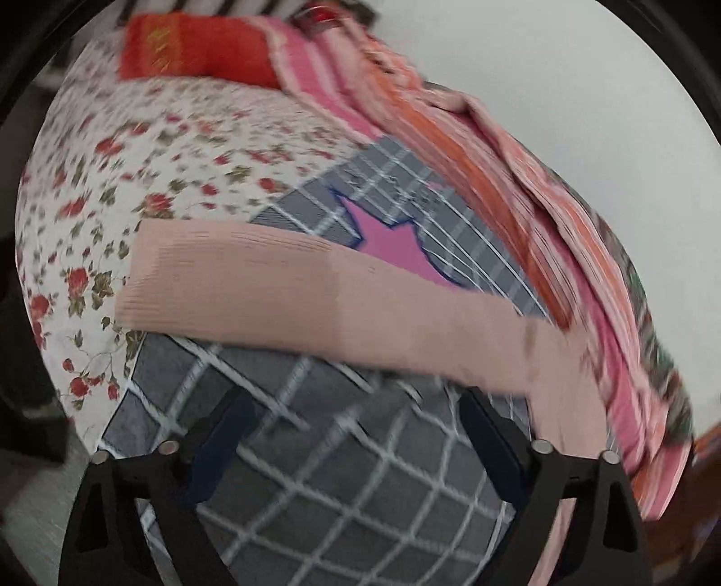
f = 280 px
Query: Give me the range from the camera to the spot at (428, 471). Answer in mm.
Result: 137
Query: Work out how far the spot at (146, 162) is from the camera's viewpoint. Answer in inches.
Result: 5.4
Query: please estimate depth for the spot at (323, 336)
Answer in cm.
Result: 14.5
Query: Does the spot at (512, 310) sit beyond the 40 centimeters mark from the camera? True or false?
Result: False
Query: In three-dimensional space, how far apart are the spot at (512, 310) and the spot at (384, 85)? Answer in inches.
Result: 18.5
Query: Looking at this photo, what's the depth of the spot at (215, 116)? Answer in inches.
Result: 8.3
